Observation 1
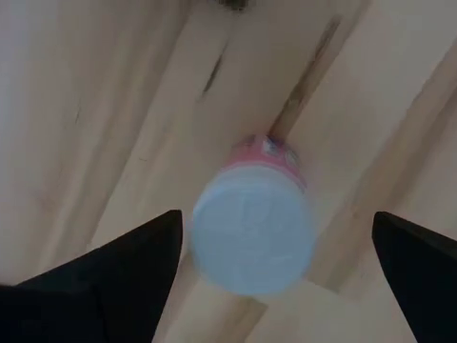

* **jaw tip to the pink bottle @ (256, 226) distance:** 2.5 cm.
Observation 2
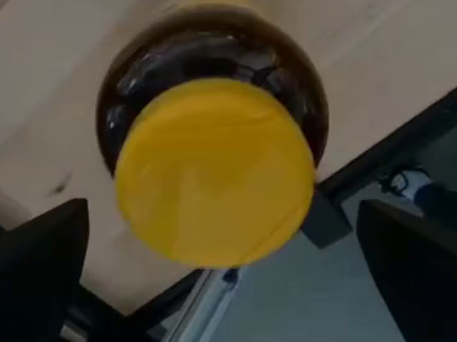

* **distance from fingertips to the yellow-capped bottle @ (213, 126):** 3.3 cm.
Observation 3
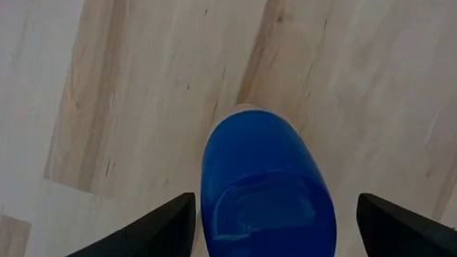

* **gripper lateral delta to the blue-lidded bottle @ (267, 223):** 0.6 cm to the left.
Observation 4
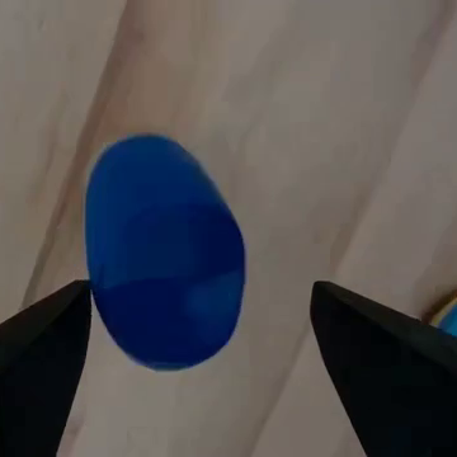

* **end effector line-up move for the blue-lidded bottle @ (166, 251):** 1.1 cm to the left, then 1.7 cm up.
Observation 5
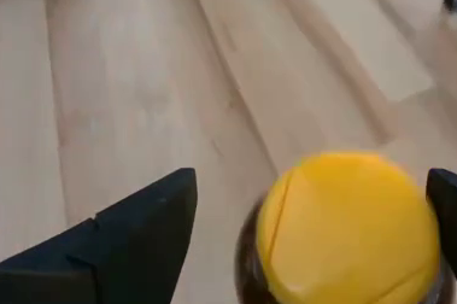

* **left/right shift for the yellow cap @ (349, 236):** 0.7 cm to the right.
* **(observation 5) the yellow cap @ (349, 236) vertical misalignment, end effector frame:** 0.6 cm down.
